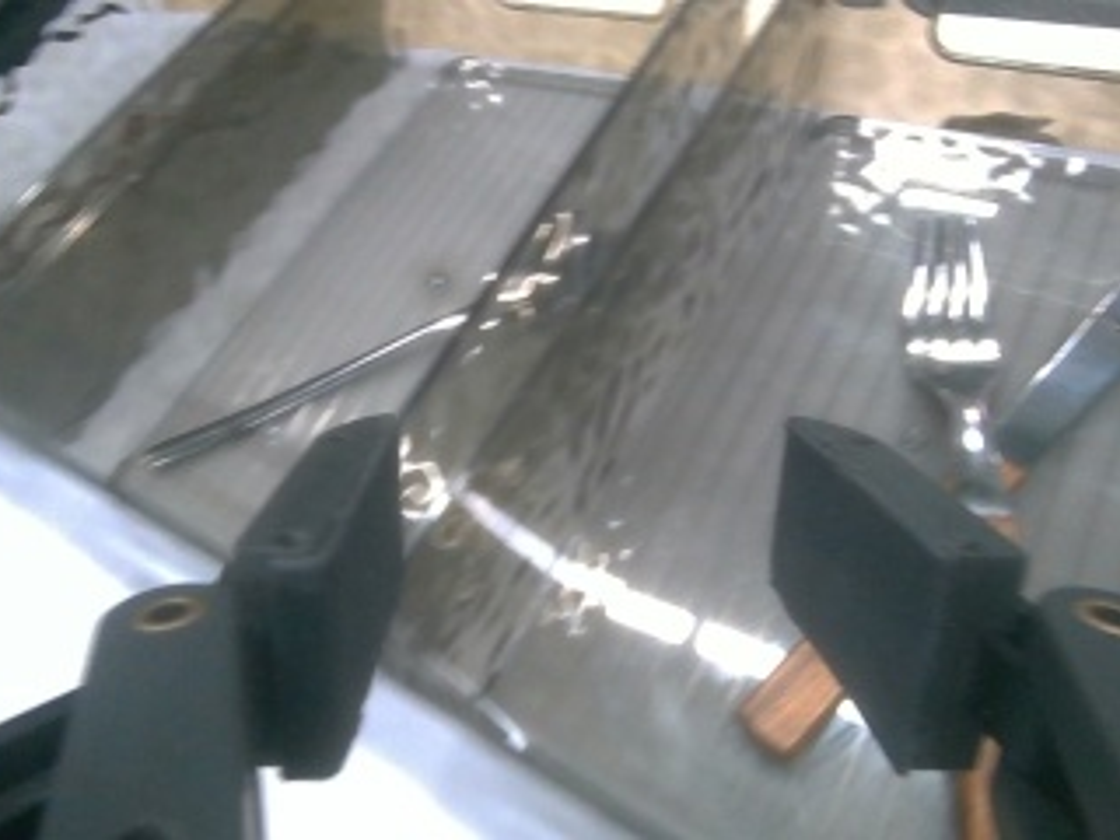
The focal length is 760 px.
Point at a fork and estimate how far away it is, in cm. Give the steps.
Position in the image: (950, 344)
Opposite edges: (916, 380), (996, 374)
Span in pixels = sqrt((996 - 916)^2 + (380 - 374)^2) = 80 px
Actual span: about 2.3 cm
Depth = focal length * actual span / span in pixels = 760 * 2.3 / 80 = 21.8 cm
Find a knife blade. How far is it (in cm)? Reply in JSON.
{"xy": [1107, 344], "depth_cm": 22.1}
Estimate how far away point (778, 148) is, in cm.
26.7
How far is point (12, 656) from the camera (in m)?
0.256
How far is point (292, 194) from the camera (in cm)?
33.4
